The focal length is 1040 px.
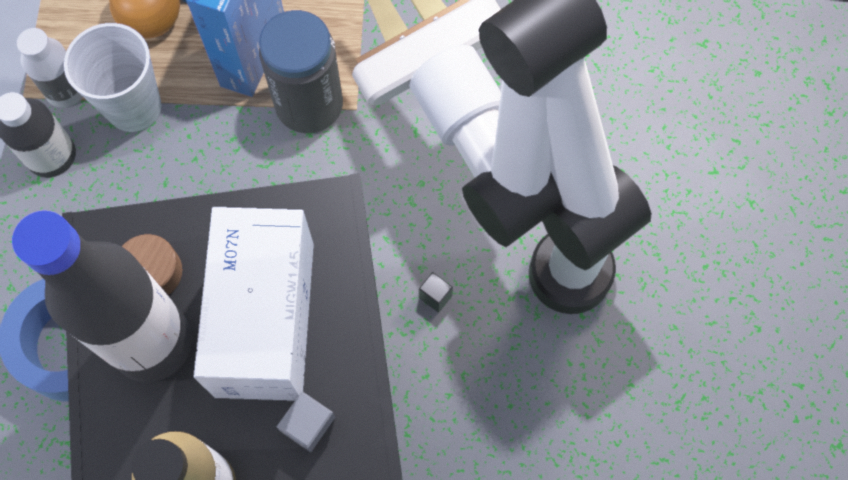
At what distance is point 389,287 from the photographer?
3.462 ft

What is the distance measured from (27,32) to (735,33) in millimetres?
750

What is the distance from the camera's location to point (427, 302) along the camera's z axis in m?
1.04

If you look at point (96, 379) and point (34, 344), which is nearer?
point (96, 379)

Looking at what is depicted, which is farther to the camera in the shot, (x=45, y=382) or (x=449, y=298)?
(x=449, y=298)

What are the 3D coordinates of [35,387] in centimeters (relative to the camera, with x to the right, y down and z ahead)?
(-36.4, 13.8, 97.3)

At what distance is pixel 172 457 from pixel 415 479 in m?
0.42

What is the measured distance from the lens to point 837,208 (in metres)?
1.08

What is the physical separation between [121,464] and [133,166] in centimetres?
44.8

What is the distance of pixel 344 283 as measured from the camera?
2.533ft

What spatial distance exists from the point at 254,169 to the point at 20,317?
0.903ft

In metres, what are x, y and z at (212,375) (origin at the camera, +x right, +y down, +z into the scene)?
(-0.137, 0.088, 0.674)

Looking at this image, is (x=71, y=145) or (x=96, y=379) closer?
(x=96, y=379)

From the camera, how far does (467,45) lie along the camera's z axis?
90.4cm

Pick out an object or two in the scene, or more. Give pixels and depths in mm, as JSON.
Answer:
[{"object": "block", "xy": [306, 421], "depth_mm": 716}, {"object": "jar", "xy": [301, 71], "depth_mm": 981}]

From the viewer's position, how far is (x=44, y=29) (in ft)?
3.77

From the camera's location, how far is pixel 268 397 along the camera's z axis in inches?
28.93

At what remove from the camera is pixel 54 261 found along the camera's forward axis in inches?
21.11
